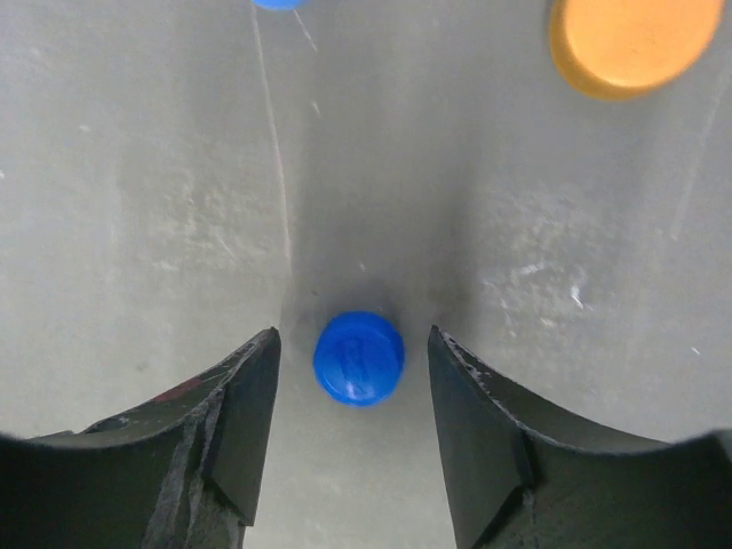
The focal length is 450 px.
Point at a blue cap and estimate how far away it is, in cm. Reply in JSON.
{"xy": [359, 353], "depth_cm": 14.3}
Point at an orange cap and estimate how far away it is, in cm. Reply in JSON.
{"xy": [615, 48], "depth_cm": 11.8}
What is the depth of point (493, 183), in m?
0.140
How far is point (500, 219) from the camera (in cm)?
14.2
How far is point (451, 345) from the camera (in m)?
0.127
